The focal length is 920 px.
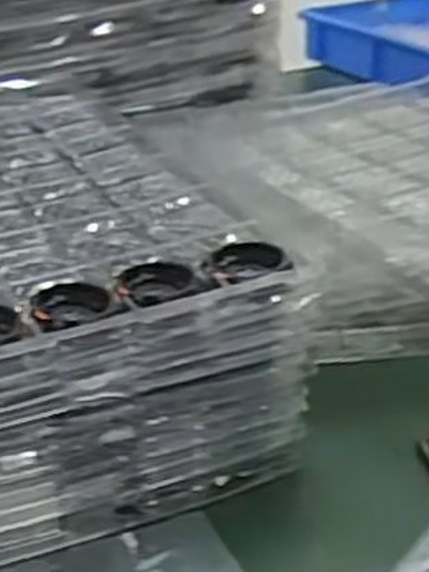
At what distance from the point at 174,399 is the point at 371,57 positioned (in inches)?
38.03

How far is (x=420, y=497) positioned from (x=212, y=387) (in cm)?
15.1

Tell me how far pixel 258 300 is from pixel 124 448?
0.119 meters

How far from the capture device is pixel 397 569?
0.530 m

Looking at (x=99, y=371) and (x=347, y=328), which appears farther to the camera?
(x=347, y=328)

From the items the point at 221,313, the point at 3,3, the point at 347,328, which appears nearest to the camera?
the point at 221,313

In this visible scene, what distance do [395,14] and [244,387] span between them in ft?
4.179

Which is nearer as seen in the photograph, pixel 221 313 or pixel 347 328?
pixel 221 313

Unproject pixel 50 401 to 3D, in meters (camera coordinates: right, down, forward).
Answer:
(-0.091, 0.064, 0.509)

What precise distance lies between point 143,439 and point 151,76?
0.635 meters

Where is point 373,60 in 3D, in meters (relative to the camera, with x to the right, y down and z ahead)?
(0.218, -0.313, 1.408)

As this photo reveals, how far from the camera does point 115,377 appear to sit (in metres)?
0.527

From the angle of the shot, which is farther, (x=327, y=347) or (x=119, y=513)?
(x=327, y=347)

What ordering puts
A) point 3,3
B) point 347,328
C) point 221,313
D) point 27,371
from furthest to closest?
point 3,3
point 347,328
point 221,313
point 27,371

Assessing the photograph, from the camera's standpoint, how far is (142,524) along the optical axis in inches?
22.57

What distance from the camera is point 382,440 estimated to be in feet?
2.147

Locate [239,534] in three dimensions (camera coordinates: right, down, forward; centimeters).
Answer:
(1.6, 15.5, 56.9)

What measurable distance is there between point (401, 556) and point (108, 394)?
19.6cm

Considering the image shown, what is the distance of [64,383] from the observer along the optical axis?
1.669 feet

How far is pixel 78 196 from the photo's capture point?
0.708 meters

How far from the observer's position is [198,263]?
1.948 feet

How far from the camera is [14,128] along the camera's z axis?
818 millimetres

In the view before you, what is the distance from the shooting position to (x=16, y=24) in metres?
1.026
